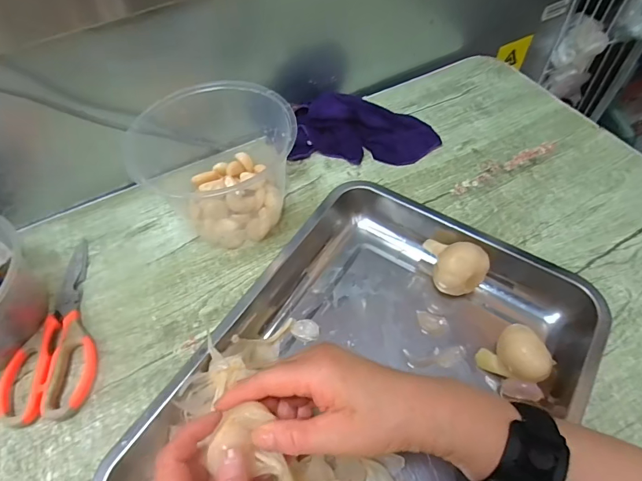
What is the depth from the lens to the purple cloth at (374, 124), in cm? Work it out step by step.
Opposite edges: (297, 126), (439, 135)
True size parallel to the image plane ≈ 19.6 cm
Size in pixels = √((439 − 297)² + (135 − 126)²) = 142 px
Focal length ≈ 410 px
Depth = focal length × true size ÷ size in pixels = 410 × 19.6 ÷ 142 = 56.6 cm
